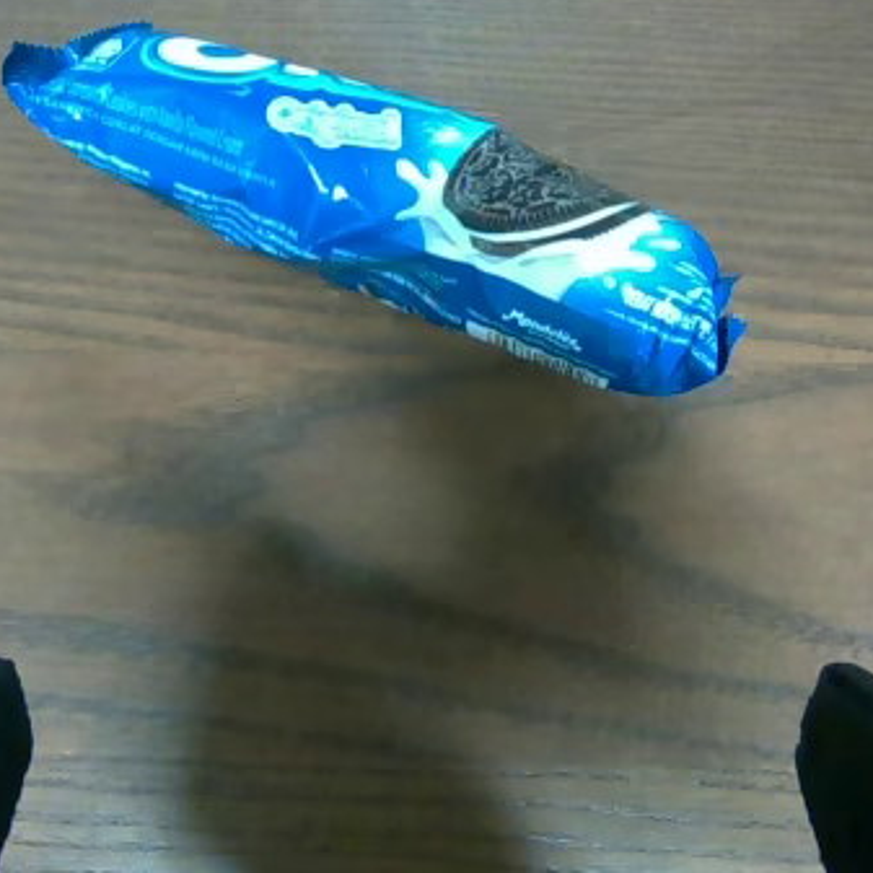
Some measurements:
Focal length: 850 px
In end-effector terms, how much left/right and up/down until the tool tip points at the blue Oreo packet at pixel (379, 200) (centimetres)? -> Jog 0.6 cm left and 3.0 cm up.
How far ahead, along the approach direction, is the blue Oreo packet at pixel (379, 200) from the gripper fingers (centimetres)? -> About 12.3 cm.
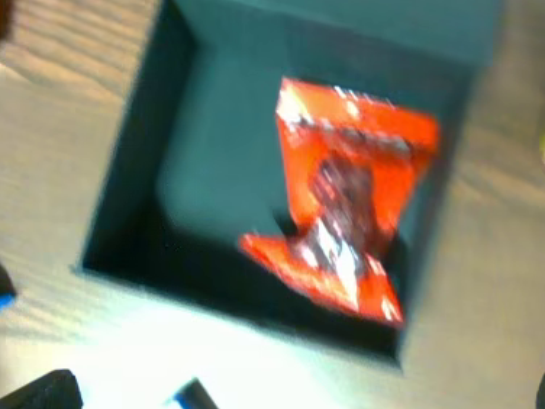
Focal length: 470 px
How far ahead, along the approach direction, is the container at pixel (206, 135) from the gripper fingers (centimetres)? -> About 27.7 cm.
